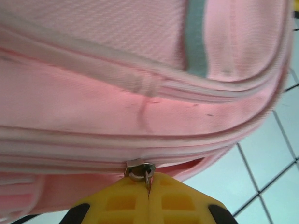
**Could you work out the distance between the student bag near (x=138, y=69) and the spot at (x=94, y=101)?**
~1.9 centimetres

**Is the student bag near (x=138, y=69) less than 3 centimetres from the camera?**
no

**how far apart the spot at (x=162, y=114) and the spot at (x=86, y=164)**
~3.8 centimetres

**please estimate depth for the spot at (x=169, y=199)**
~7.1 centimetres

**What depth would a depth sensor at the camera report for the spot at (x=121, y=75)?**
~6.6 centimetres

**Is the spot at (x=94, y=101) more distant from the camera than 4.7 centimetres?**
yes

